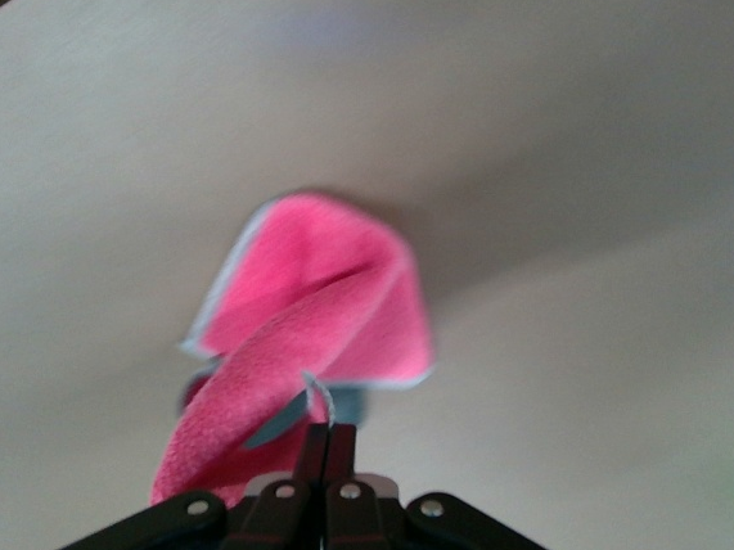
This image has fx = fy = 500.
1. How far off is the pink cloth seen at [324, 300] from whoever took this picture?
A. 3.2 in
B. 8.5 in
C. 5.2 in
B
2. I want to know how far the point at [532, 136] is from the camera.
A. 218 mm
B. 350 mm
A
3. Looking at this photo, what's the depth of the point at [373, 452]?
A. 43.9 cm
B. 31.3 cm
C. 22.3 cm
B
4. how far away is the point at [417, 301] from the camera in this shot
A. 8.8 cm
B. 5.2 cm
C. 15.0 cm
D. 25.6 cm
D
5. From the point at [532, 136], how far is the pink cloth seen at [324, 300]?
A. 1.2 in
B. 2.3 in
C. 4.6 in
C
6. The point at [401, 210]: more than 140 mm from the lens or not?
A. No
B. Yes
B
